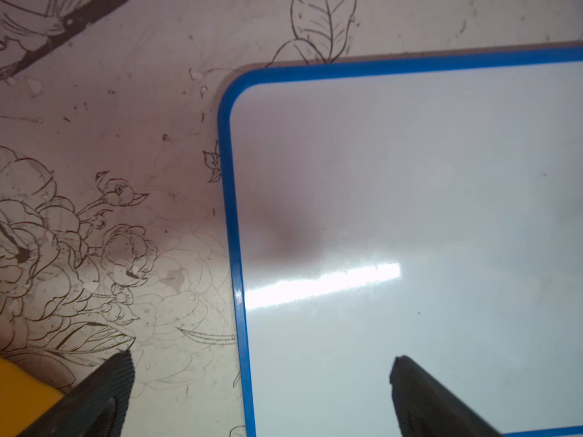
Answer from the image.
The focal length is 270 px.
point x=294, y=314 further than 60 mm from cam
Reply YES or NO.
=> YES
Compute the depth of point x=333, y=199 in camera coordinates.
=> roughly 138 mm
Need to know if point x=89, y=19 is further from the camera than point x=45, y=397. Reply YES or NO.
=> NO
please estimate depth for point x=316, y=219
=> roughly 139 mm
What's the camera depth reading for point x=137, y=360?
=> roughly 142 mm
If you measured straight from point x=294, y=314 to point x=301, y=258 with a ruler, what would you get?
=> roughly 31 mm
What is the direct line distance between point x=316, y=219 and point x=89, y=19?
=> roughly 130 mm
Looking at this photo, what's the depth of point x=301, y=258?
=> roughly 143 mm
